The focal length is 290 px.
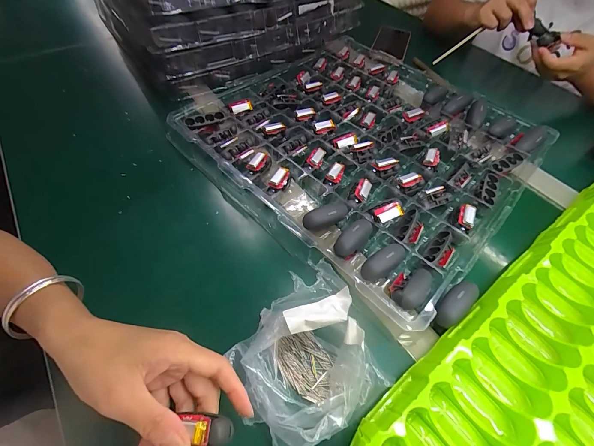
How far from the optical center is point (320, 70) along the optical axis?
581mm

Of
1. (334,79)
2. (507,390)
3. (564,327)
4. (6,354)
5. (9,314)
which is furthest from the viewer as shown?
(6,354)

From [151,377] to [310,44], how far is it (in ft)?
2.145

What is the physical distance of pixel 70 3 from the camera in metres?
1.019

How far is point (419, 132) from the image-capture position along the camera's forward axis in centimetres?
47.5

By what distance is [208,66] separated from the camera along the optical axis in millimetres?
502

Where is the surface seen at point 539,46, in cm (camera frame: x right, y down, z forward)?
(38.8, -28.2, 45.7)

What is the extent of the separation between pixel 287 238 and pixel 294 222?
0.072 feet

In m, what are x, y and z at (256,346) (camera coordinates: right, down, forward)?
(-0.036, 0.112, 0.258)

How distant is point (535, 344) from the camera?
0.968ft

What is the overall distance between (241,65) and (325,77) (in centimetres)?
16.5

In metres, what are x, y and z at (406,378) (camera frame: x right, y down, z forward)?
(0.103, 0.145, 0.267)

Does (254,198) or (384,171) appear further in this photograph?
(384,171)

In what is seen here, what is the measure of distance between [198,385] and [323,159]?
1.072 feet

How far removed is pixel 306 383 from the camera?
279 mm

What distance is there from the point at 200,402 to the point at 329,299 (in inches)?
5.50

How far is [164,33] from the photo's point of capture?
45.0cm

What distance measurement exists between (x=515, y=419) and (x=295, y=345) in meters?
0.203

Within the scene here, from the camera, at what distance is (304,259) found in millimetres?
347

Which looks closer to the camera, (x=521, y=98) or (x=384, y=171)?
(x=384, y=171)

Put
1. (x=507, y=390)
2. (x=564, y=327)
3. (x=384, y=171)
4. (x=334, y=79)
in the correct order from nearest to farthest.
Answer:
1. (x=507, y=390)
2. (x=564, y=327)
3. (x=384, y=171)
4. (x=334, y=79)

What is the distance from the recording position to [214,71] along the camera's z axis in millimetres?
528
